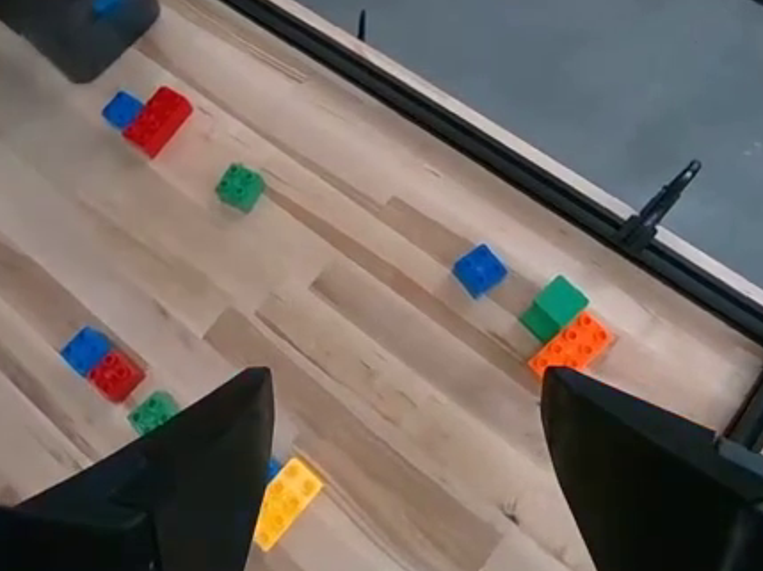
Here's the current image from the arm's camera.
Moving forward 100cm along where it's aimed, does the hand stay short of the green cube brick at (239, 189)? no
how far in front of the tool tip is the blue block at (481, 271), along the approach
(Unit: centimeters) Number only. 35.3
Tell me whether the green cube brick at (239, 189) sits left of the fingers. yes
how far is the blue block at (481, 271) off the gripper centerline, left or right? (Unit: centimeters) Number only. Use signs: + is left. -8.7
